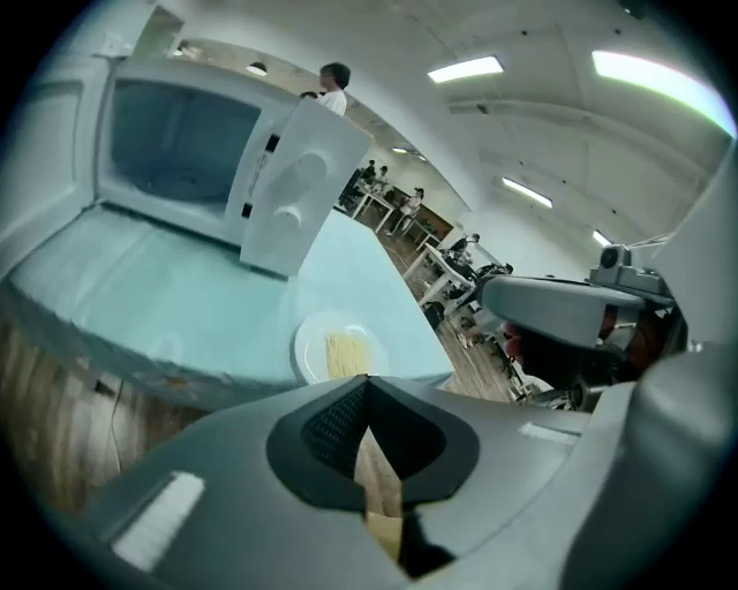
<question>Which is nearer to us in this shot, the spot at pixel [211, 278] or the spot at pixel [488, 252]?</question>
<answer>the spot at pixel [211, 278]</answer>
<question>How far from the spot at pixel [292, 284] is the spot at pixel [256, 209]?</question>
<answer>13.6 centimeters</answer>
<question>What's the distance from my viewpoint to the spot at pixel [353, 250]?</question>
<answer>56.1 centimeters</answer>
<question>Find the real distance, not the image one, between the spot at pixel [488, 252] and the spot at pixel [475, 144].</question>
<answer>278.4 centimeters</answer>
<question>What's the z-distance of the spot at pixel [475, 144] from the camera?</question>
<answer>300.4 centimeters</answer>
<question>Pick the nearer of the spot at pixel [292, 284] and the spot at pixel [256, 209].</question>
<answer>the spot at pixel [256, 209]</answer>
